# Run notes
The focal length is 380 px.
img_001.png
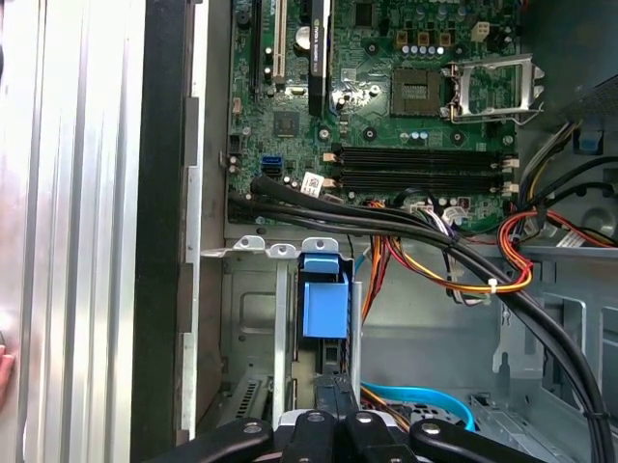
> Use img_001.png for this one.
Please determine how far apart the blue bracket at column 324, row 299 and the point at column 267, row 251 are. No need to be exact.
Roughly 0.04 m.
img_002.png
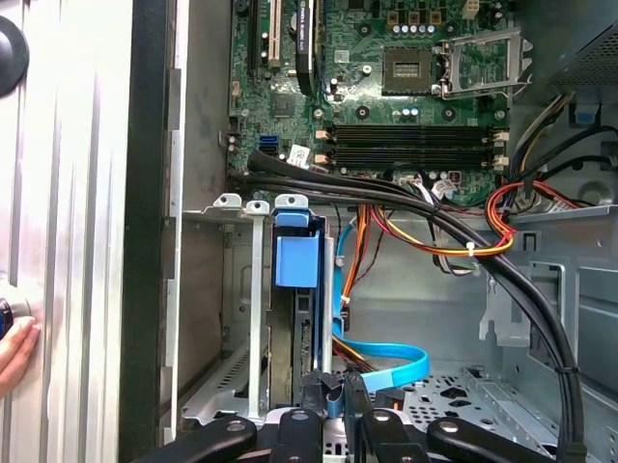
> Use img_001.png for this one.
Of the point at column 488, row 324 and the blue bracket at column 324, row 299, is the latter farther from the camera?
No.
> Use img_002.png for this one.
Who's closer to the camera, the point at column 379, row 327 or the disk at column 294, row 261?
The disk at column 294, row 261.
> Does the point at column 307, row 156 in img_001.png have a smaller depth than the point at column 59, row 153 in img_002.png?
Yes.
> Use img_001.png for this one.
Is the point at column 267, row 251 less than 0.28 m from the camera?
Yes.
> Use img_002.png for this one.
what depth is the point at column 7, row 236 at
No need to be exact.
Roughly 0.38 m.
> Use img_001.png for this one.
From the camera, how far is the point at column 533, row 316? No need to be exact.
Roughly 0.24 m.
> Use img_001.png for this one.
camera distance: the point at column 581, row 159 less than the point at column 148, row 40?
No.
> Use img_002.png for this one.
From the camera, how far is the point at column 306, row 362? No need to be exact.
Roughly 0.21 m.
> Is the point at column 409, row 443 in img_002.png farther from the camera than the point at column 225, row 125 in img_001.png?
No.
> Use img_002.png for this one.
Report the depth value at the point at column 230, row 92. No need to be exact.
Roughly 0.35 m.
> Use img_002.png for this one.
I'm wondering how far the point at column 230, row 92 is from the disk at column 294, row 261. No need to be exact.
Roughly 0.22 m.
